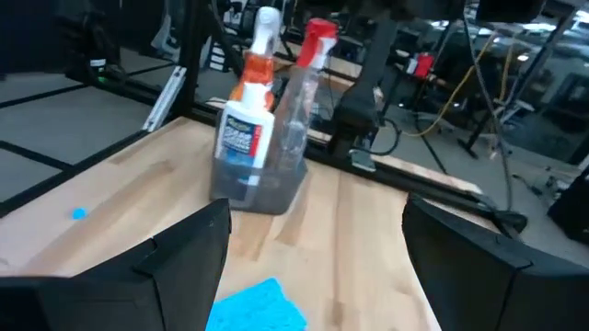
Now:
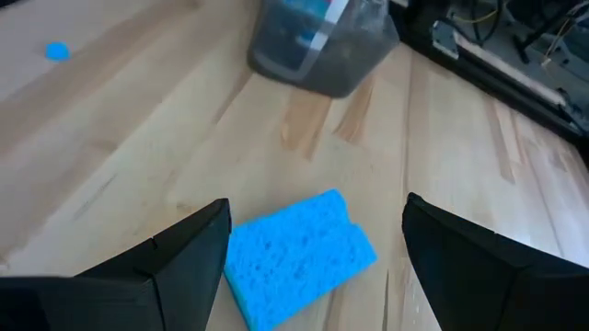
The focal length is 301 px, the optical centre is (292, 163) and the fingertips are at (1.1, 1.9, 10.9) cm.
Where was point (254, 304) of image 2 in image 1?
out of view
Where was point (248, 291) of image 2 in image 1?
out of view
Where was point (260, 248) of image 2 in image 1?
[217, 322]
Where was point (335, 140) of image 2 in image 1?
[276, 245]
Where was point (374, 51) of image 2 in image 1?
[293, 180]
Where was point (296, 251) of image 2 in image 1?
[243, 322]
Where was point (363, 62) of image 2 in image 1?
[289, 188]
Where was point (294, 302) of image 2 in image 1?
out of view
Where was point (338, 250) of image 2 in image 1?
[274, 319]
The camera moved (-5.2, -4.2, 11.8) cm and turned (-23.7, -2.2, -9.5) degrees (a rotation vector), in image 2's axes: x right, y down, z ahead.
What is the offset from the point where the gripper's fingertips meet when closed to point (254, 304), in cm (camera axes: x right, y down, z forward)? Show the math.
In image 1: out of view, so can't triangulate
Depth by eye ≈ 17.3 cm
Right of the camera = (x − centre x) × depth ÷ focal length = (254 − 292) × 17.3 ÷ 301 = -2.2 cm
Down from the camera = (y − centre y) × depth ÷ focal length = (304 − 163) × 17.3 ÷ 301 = 8.1 cm
From the fingertips = (right, down, depth) − fingertips = (-2.2, 8.1, 17.3) − (1.1, 1.9, 10.9) = (-3.3, 6.2, 6.4) cm
Between the fingers? no
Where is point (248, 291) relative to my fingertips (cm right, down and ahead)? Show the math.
In image 1: out of view, so can't triangulate
Depth by eye ≈ 17.6 cm
Right of the camera = (x − centre x) × depth ÷ focal length = (248 − 292) × 17.6 ÷ 301 = -2.6 cm
Down from the camera = (y − centre y) × depth ÷ focal length = (291 − 163) × 17.6 ÷ 301 = 7.5 cm
From the fingertips = (right, down, depth) − fingertips = (-2.6, 7.5, 17.6) − (1.1, 1.9, 10.9) = (-3.7, 5.6, 6.7) cm
Between the fingers? no
